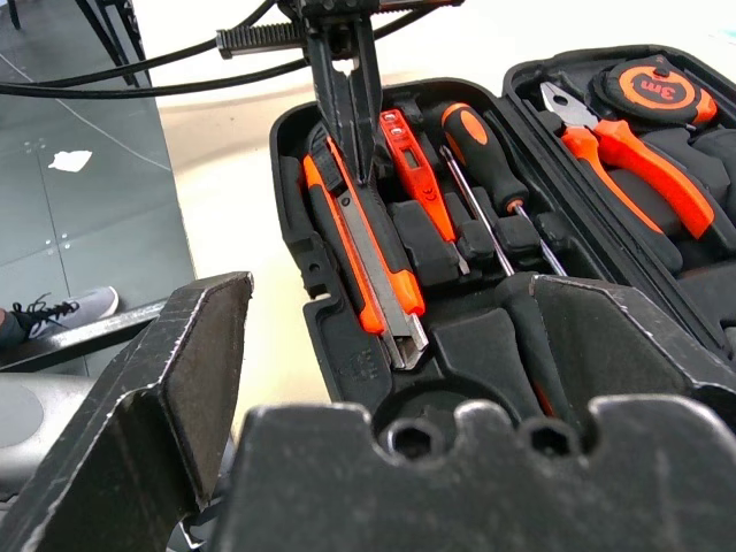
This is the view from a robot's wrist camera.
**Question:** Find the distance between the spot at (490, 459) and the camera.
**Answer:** About 46 mm

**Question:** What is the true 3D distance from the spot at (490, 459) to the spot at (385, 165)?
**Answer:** About 221 mm

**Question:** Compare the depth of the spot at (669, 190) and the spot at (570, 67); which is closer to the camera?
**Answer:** The spot at (669, 190)

